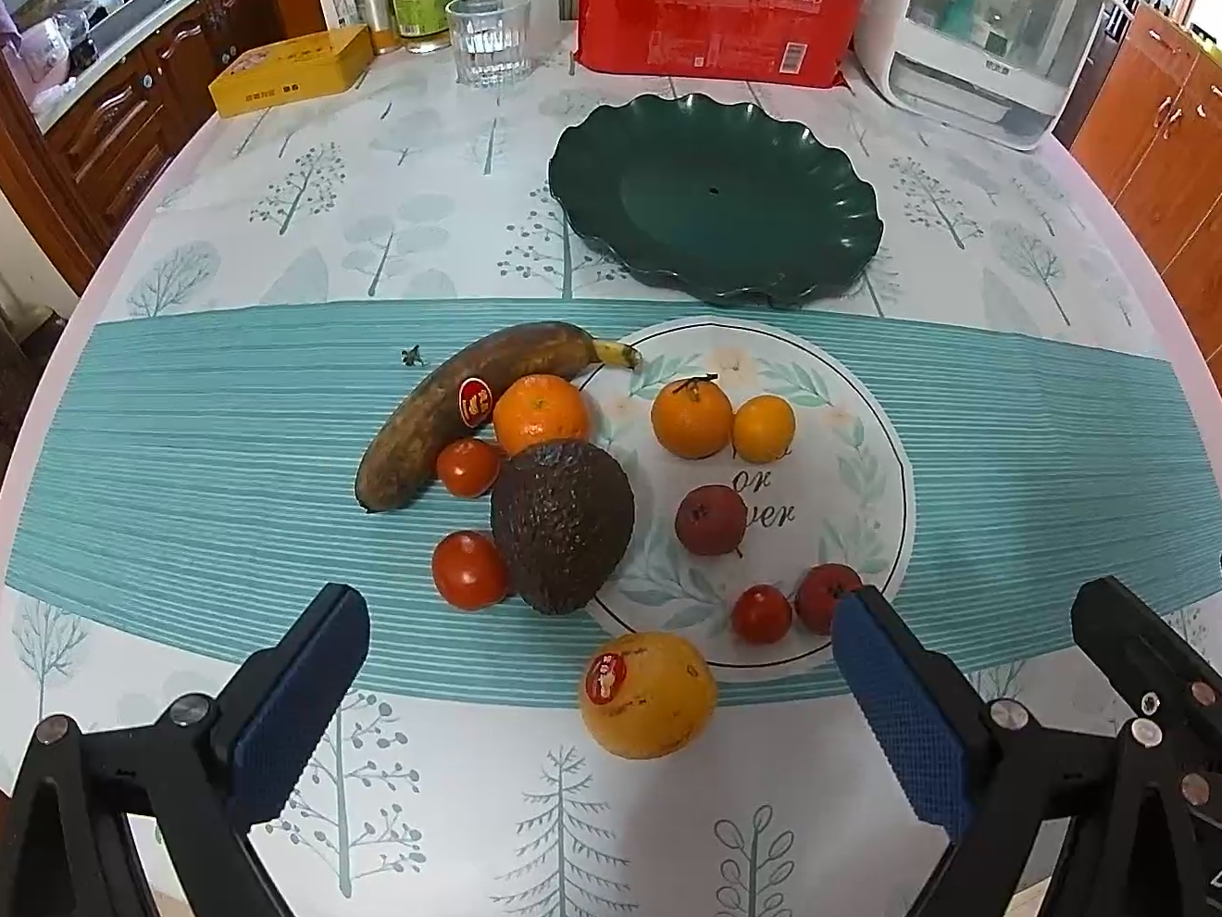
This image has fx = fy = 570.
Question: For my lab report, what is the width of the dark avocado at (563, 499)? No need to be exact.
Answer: 6 centimeters

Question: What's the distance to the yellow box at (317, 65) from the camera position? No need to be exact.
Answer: 46 centimeters

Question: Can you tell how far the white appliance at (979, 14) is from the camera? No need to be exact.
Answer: 38 centimeters

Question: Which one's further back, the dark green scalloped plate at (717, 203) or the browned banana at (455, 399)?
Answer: the dark green scalloped plate

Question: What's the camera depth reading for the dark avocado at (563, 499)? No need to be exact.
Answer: 22 centimeters

